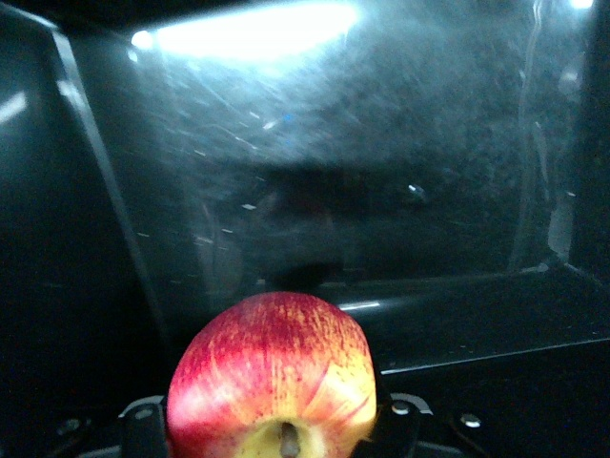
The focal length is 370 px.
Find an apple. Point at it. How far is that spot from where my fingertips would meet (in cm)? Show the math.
Where the fingertips would meet: at (284, 372), depth: about 16.4 cm
Apple: at (273, 375), depth: about 9.0 cm
Ahead = object depth - fingertip depth = 9.0 - 16.4 = -7.4 cm
Right of the fingertips: about 0.2 cm
Down from the fingertips: about -2.8 cm
Straight-line distance = sqrt(ahead^2 + right^2 + down^2) = sqrt((-7.4)^2 + 0.2^2 + (-2.8)^2) = 7.9 cm
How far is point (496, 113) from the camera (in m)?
0.174
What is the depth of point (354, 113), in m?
0.172
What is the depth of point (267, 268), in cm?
19.9
